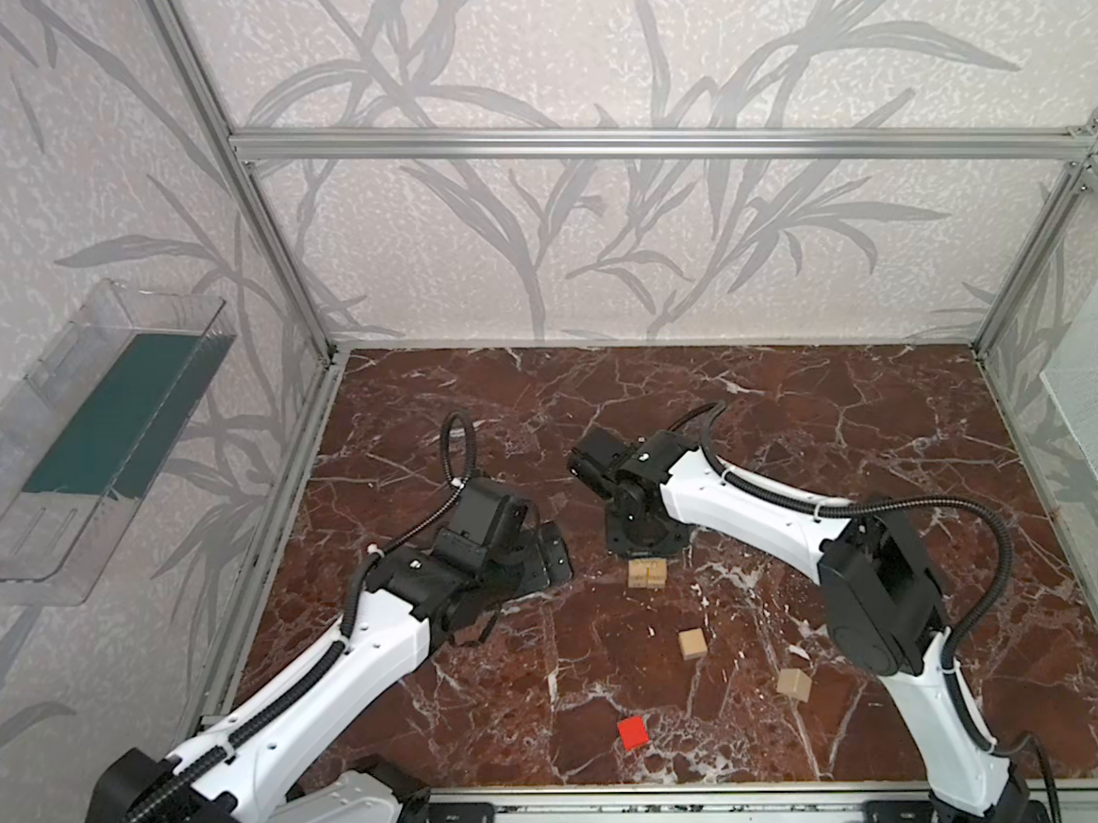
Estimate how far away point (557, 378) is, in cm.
120.0
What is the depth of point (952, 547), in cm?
99.0
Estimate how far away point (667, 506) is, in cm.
68.1
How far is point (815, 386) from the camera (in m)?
1.191
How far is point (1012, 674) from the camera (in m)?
0.875
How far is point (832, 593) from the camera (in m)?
0.551
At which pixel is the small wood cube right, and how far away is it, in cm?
(794, 682), 85.0 cm
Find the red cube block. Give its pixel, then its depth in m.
(634, 733), 0.819 m
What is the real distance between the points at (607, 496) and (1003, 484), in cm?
65.8
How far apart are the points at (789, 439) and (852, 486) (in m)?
0.122
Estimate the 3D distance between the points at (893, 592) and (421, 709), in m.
0.588
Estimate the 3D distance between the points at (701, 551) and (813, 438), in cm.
28.0
